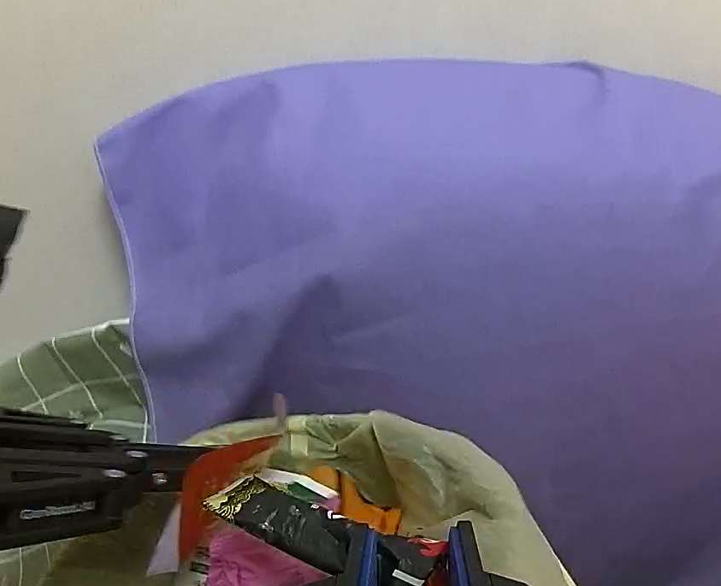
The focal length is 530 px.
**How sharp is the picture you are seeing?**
It is somewhat soft and grainy, though the main shapes and colours are still clear.

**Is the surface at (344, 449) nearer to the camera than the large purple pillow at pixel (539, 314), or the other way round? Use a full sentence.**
Looking at the large purple pillow at pixel (539, 314) and the surface at (344, 449), what sits nearer the lens is the surface at (344, 449).

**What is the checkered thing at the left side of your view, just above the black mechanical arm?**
Green fabric with white lines

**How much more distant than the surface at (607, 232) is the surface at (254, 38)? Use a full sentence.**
From the camera, the surface at (254, 38) is more distant than the surface at (607, 232) by 0.067 m.

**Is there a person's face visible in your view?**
No, there is no face in view.

